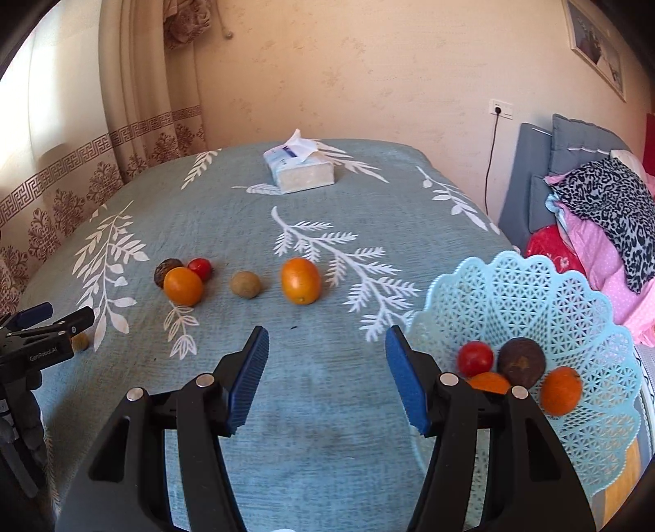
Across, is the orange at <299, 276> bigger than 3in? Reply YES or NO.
NO
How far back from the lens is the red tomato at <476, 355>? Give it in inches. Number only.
5.7
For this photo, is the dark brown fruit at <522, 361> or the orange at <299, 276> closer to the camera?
dark brown fruit
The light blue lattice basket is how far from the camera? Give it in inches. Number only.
7.0
